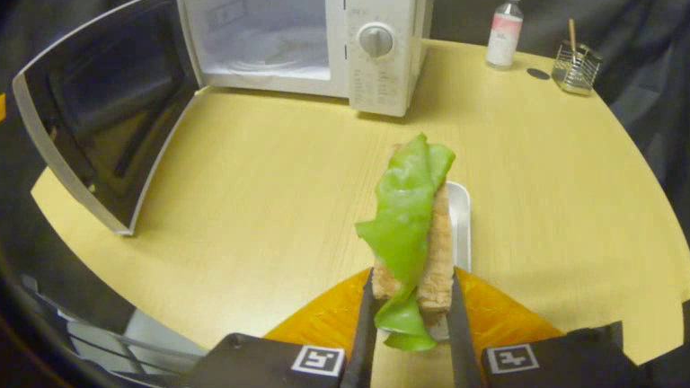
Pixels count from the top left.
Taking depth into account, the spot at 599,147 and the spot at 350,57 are 43.0 centimetres apart.
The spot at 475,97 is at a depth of 43.8 centimetres.
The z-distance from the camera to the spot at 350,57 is 34.0 centimetres.
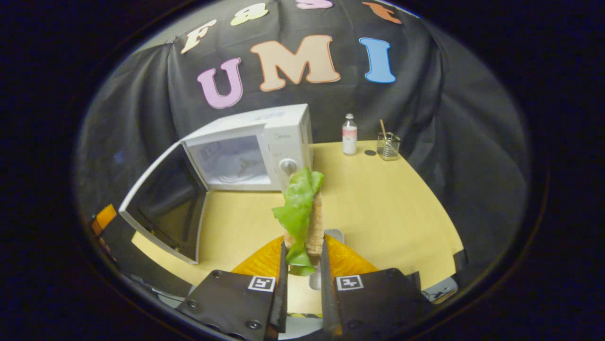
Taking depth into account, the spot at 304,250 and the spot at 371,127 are 77.1 centimetres apart.
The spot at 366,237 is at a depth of 32.1 centimetres.
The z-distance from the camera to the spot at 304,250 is 10.8 centimetres.
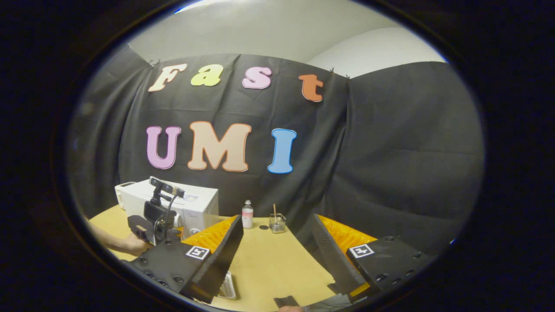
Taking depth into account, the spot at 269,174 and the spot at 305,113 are 52.5 centimetres apart.
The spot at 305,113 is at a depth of 88.0 centimetres.
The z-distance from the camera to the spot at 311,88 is 86.4 centimetres.
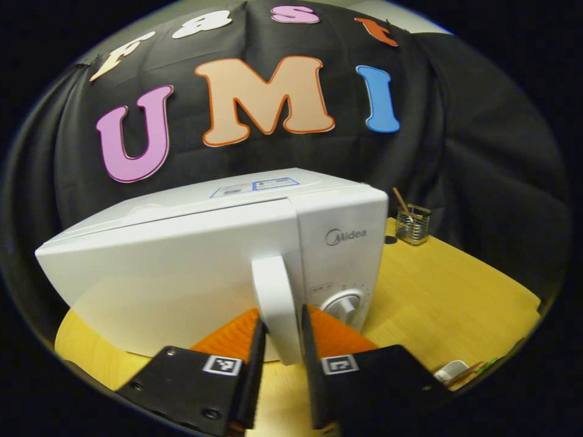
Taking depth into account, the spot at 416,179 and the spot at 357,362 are 76.5 centimetres apart.
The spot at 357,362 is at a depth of 6.0 centimetres.
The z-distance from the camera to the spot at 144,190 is 43.4 centimetres.
